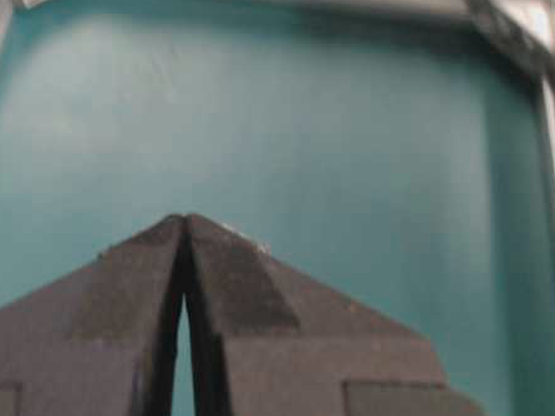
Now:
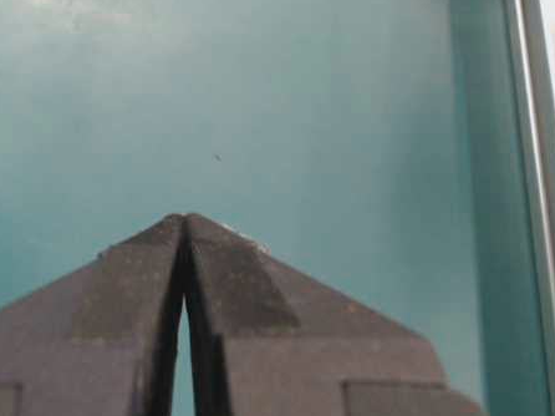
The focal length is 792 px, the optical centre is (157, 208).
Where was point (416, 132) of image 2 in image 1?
[452, 276]
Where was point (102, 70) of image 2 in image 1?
[123, 205]
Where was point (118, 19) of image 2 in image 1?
[141, 151]
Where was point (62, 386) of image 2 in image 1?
on the gripper
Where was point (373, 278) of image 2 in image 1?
out of view
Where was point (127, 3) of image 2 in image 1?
[150, 134]
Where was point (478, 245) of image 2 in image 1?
[523, 404]
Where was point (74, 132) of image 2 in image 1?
hidden
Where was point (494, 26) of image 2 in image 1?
[531, 161]
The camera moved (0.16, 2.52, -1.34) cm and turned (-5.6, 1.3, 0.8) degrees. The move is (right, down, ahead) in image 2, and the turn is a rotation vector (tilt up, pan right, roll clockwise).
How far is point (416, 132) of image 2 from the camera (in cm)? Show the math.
Match in image 1: (452, 276)
Lens distortion: small
Corrected for the turn = (452, 276) rotated by (5.6, -1.3, -0.8) degrees = (431, 194)
Shift in y = 194 − 132 = 62 px
Pixels from centre = 194 − 208 = -14 px
Depth = (focal length × move down − pixels from centre × move ahead) ÷ shift = (792 × 2.52 − (-14) × (-1.34)) ÷ 62 = (1995.84 − 18.76) ÷ 62 = 1977.08 ÷ 62 = 31.9 cm
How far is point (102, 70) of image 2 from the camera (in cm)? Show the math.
Match in image 1: (123, 205)
Lens distortion: small
Corrected for the turn = (123, 205) rotated by (5.6, -1.3, -0.8) degrees = (104, 128)
Shift in y = 128 − 70 = 58 px
Pixels from centre = 128 − 208 = -80 px
Depth = (focal length × move down − pixels from centre × move ahead) ÷ shift = (792 × 2.52 − (-80) × (-1.34)) ÷ 58 = (1995.84 − 107.2) ÷ 58 = 1888.64 ÷ 58 = 32.6 cm
